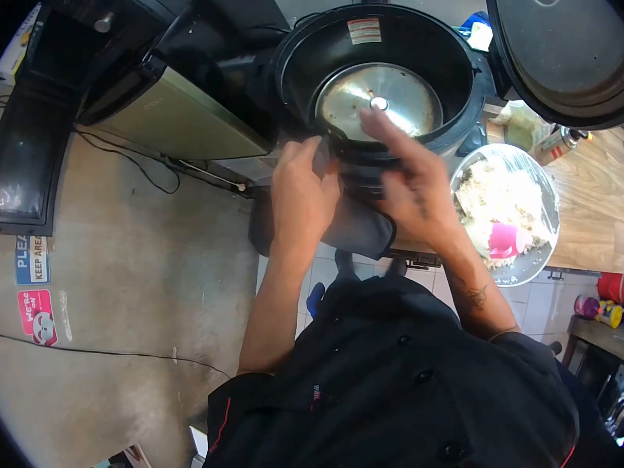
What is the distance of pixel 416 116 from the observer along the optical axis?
45.1 cm

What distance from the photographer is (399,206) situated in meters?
0.25

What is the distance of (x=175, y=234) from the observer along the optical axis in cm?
95.6

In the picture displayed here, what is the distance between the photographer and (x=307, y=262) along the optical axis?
298 mm

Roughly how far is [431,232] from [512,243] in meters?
0.30

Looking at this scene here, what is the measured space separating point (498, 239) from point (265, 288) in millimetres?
458

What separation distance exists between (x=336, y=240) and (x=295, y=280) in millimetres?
349

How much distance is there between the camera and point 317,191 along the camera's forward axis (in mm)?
284

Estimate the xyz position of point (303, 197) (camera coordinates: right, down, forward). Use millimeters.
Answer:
(-10, -42, 276)

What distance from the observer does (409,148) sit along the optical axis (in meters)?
0.22

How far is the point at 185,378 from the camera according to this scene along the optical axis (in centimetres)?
97.1

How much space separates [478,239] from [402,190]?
0.33m

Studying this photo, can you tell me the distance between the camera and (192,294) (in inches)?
41.65

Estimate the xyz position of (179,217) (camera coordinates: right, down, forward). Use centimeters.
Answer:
(-60.0, -7.4, 96.7)

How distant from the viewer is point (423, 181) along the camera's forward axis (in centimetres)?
22.5

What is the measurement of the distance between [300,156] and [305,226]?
0.285ft

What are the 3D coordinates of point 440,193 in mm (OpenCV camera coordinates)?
(139, -45, 231)
